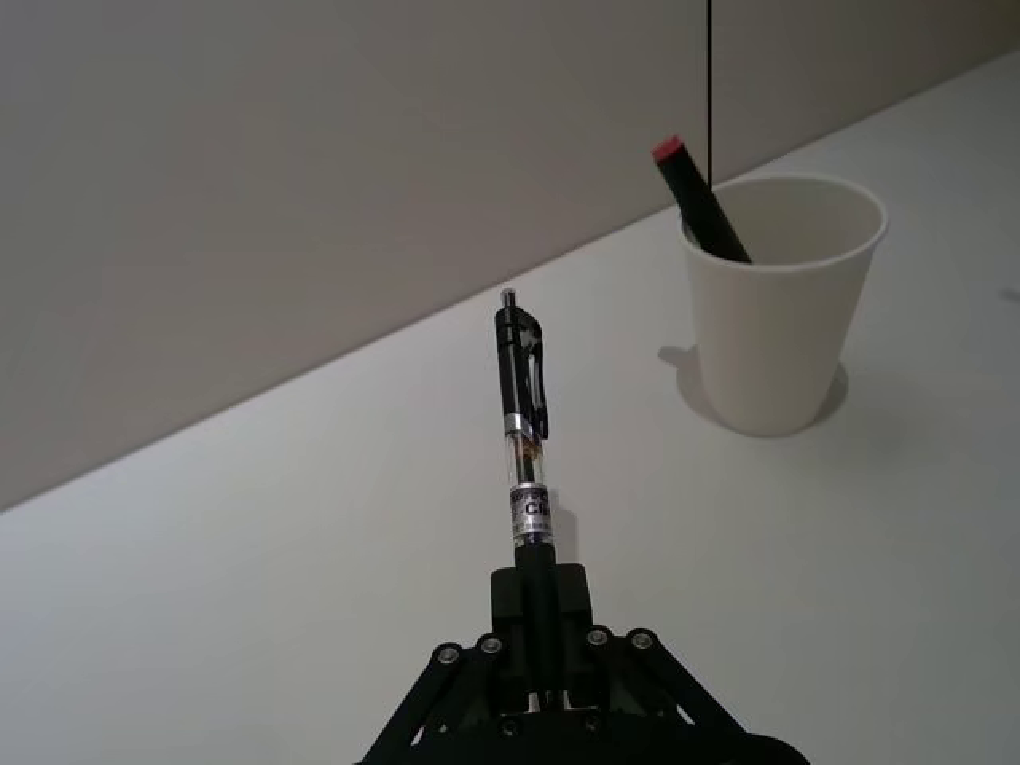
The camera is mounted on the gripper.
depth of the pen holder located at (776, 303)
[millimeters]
271 mm.
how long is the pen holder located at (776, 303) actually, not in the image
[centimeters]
12.1 cm.
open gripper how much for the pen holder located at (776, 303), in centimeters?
About 7.6 cm, judging by the image.
